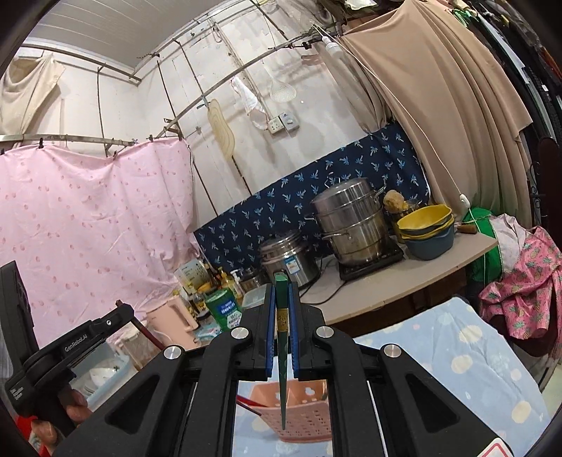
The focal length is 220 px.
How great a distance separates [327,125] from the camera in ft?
3.855

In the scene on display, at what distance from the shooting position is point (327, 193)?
83.4cm

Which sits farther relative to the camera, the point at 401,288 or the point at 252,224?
the point at 252,224

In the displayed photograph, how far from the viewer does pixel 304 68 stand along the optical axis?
110.4 centimetres

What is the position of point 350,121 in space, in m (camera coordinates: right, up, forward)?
(0.410, 0.697, 1.142)

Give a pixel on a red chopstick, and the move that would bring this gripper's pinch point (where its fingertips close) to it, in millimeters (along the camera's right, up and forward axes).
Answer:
(248, 404), offset (-59, -244, 152)

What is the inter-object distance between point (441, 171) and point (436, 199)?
0.487 ft

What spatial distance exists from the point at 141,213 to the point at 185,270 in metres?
0.437

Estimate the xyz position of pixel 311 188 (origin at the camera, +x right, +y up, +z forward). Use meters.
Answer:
(0.155, 0.260, 1.161)

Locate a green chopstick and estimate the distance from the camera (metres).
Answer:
(282, 351), 0.110 metres

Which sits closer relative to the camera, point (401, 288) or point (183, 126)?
point (401, 288)

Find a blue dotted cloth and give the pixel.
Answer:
[474,355]

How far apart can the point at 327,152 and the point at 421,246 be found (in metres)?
0.798

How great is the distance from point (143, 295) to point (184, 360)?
1.043m

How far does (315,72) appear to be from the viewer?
1.100 metres

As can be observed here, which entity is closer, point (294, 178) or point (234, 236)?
point (294, 178)

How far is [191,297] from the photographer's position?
1132mm

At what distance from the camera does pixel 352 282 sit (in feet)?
2.747

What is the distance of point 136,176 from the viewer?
103.0cm

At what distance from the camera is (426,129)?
0.806 metres
